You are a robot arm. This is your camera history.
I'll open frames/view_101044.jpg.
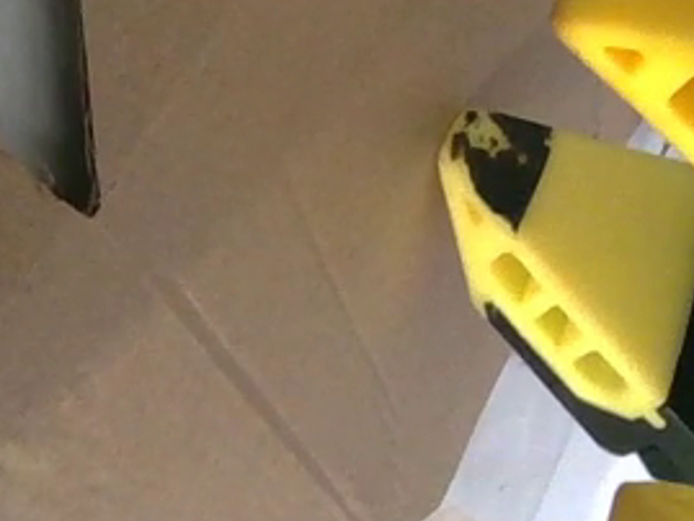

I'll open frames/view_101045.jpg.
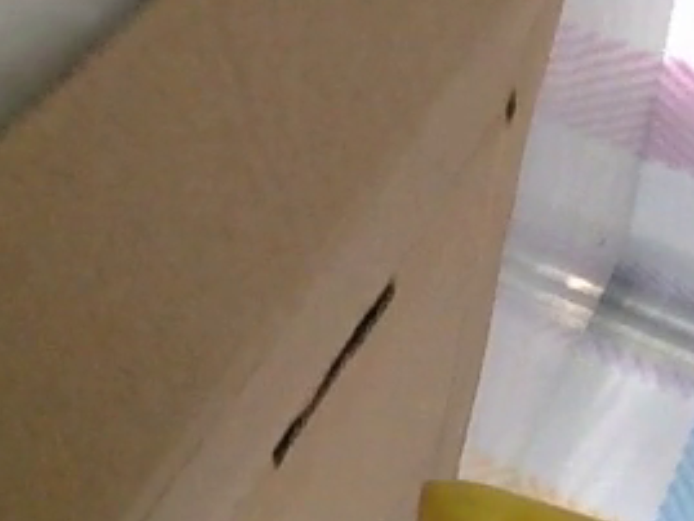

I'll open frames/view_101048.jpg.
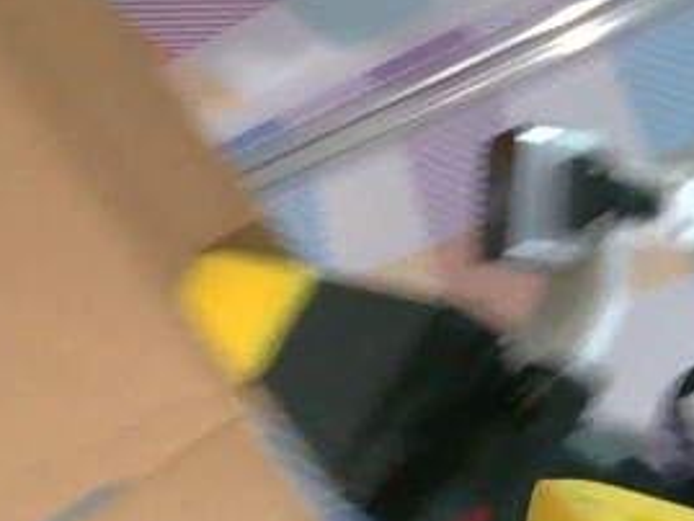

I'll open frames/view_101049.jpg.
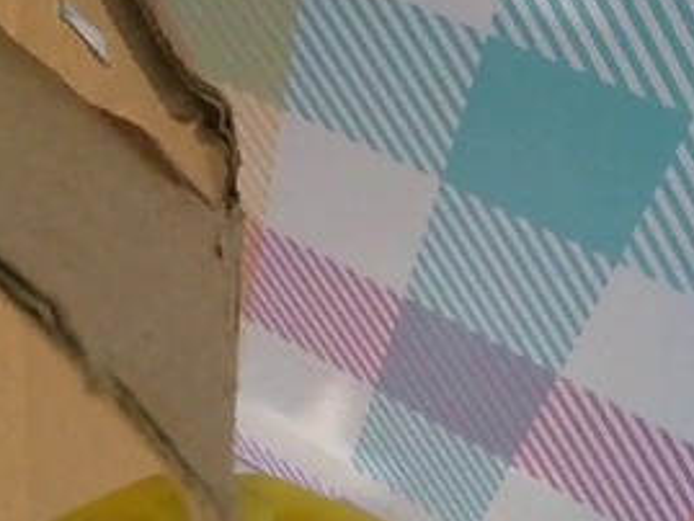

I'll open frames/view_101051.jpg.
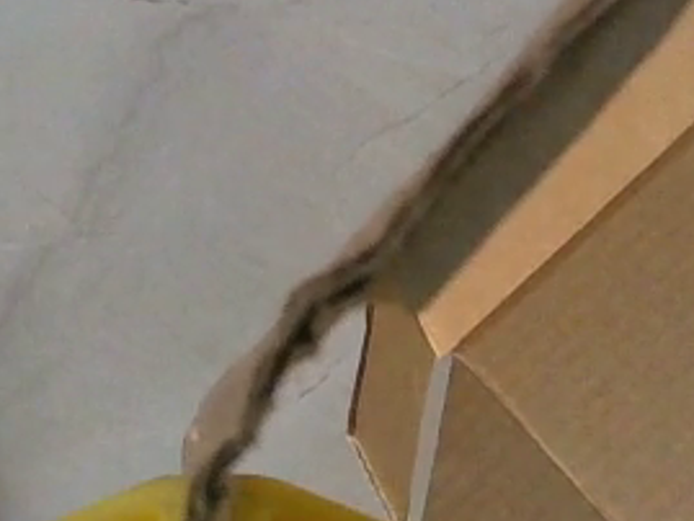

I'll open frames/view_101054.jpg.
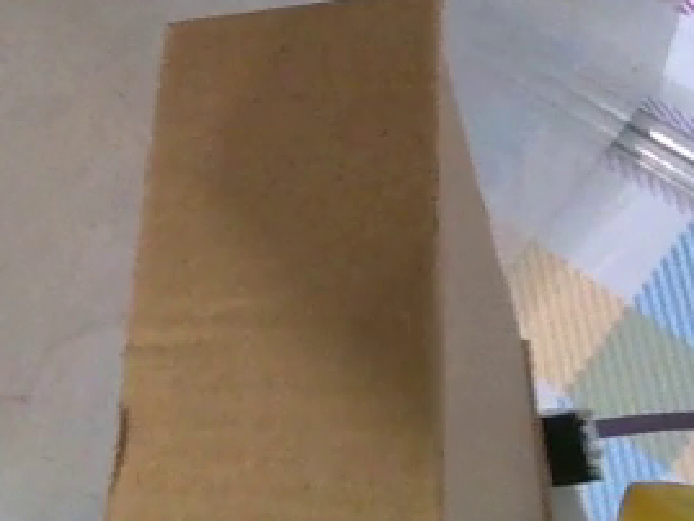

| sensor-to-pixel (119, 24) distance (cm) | 20.5 |
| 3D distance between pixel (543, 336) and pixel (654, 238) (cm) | 11.9 |
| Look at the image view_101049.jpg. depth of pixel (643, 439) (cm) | 54.9 |
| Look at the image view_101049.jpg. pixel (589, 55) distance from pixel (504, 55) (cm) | 3.6 |
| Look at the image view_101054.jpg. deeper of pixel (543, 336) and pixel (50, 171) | pixel (543, 336) |
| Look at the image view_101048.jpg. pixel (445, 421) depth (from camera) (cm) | 27.5 |
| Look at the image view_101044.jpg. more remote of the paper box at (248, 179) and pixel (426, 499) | pixel (426, 499) |
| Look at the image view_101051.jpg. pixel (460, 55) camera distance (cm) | 26.7 |
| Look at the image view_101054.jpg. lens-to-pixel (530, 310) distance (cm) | 83.5 |
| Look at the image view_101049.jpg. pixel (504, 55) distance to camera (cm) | 43.6 |
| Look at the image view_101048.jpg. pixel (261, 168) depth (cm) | 88.2 |
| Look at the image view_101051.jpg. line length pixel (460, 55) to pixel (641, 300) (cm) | 9.3 |
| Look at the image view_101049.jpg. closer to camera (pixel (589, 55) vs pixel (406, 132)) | pixel (589, 55) |
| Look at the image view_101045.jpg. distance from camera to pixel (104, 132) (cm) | 8.6 |
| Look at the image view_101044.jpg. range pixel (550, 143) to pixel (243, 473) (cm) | 8.8 |
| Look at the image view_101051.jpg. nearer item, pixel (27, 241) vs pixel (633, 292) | pixel (633, 292) |
